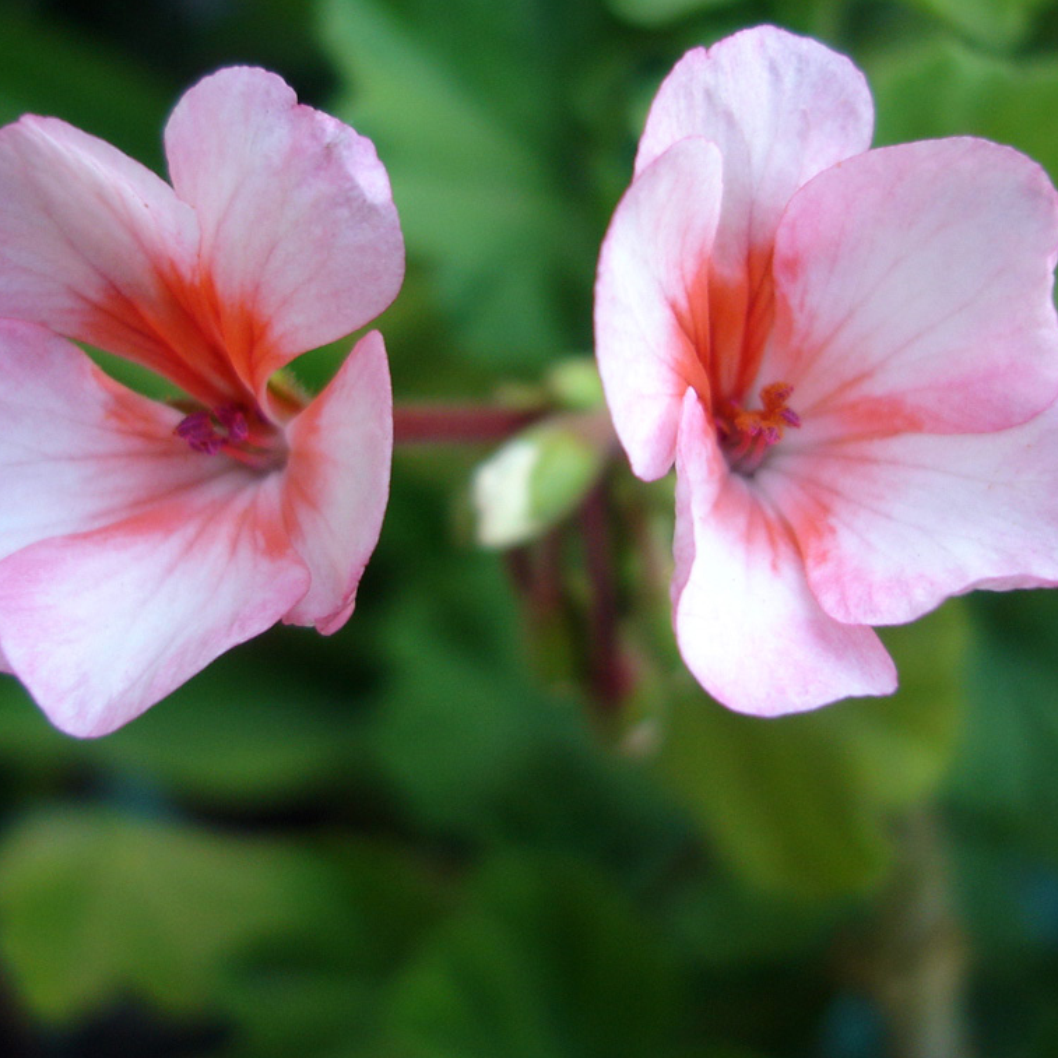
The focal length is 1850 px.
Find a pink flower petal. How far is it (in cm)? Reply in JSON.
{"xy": [11, 467], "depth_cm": 12.2}
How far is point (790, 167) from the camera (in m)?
0.119
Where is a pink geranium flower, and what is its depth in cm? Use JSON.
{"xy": [843, 376], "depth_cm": 12.6}
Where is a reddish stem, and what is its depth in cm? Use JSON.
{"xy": [603, 605], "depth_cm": 14.9}
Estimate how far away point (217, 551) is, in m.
0.120
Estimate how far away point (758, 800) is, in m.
0.173
